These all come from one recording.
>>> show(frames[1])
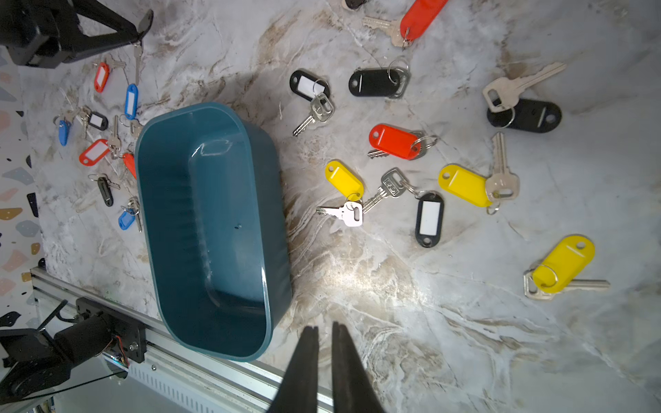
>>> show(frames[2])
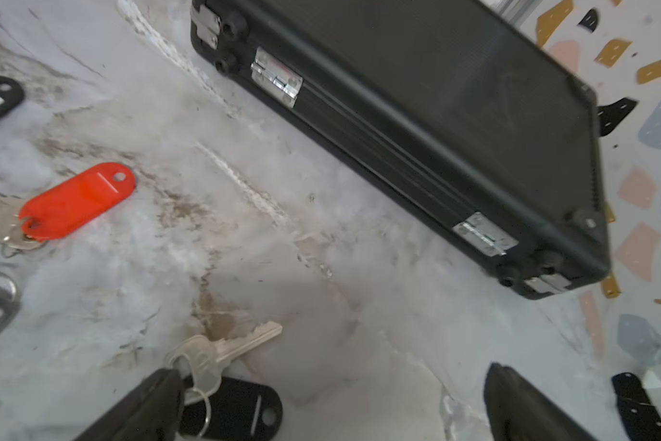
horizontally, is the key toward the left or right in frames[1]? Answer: Right.
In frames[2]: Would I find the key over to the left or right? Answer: Left.
